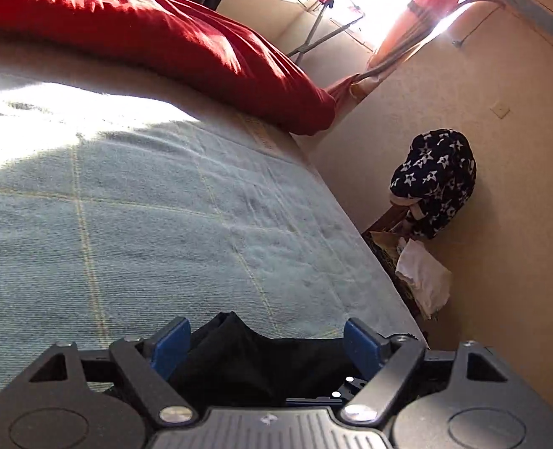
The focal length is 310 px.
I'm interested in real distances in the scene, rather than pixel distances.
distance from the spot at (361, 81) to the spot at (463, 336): 154.8 cm
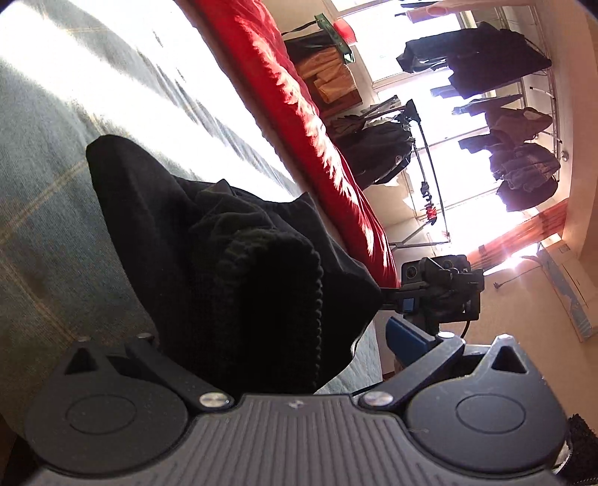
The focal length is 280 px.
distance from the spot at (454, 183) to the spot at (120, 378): 328.5 cm
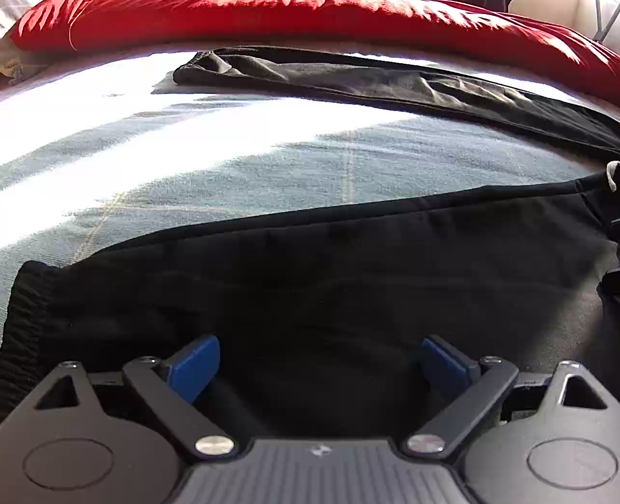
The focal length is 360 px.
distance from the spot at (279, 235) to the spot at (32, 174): 25.5 cm
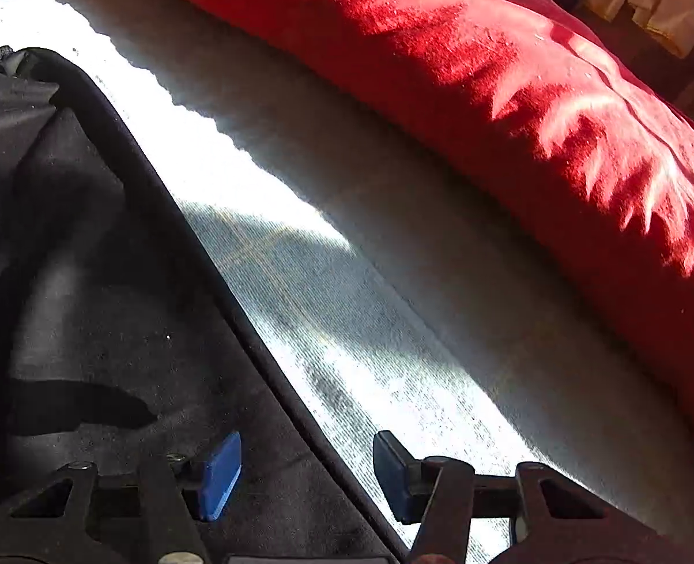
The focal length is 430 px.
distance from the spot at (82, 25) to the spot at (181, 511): 48.0 cm
